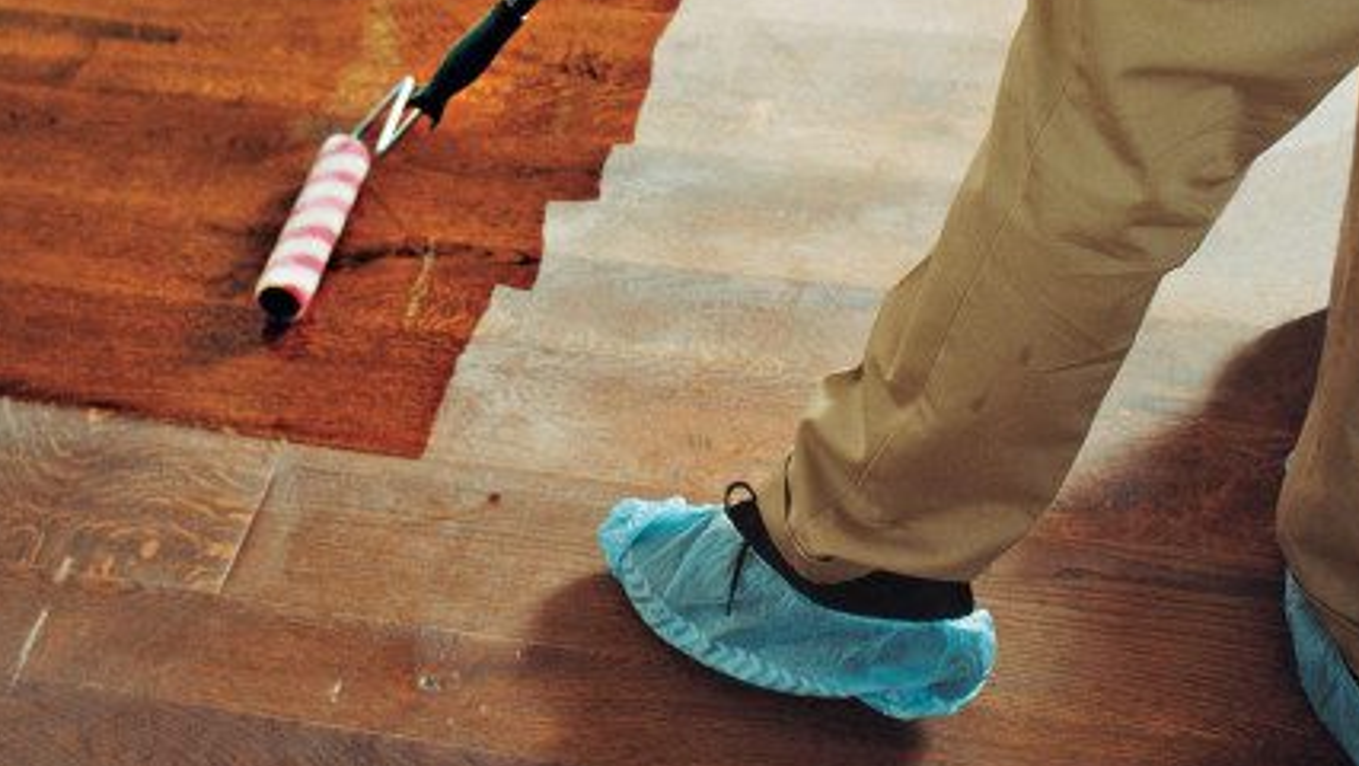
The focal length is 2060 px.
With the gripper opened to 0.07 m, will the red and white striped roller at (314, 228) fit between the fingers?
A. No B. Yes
B
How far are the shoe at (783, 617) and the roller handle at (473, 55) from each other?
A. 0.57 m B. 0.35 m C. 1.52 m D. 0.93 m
A
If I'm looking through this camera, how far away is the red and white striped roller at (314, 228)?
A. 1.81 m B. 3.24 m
A
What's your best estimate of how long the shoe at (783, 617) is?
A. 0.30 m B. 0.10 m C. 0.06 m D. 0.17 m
A
